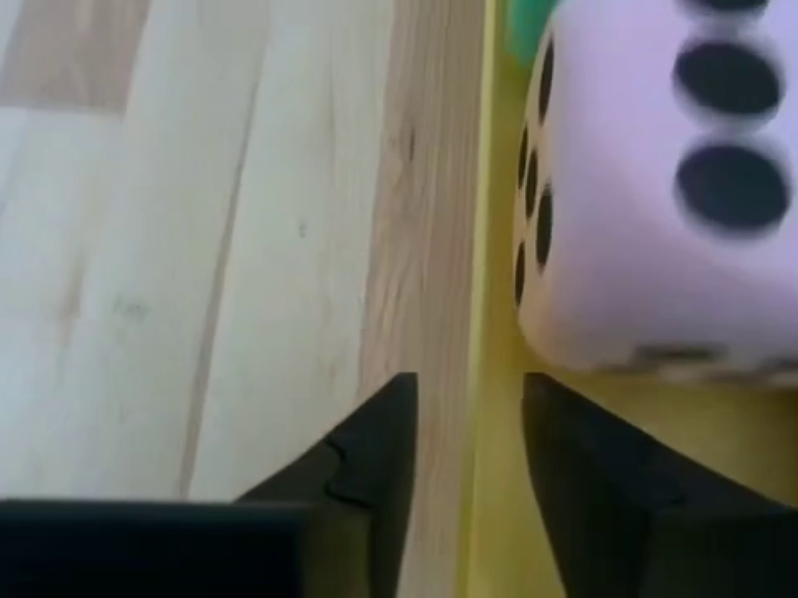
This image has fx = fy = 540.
- To get the yellow tray near (738, 429) over to the pink die near (730, 251), would it have to move closer to the camera or farther from the camera?
- closer
- is the yellow tray near (738, 429) on the right or left of the robot hand in this shot?
- right
- Which way must the pink die near (730, 251) move to be centred horizontally in the photo, right or left?
- left
- Which vertical direction in the image should the gripper move in to avoid contact with the yellow tray near (738, 429)?
- up
- In the image, to move the yellow tray near (738, 429) to the pink die near (730, 251), is the direction down or up?
- up
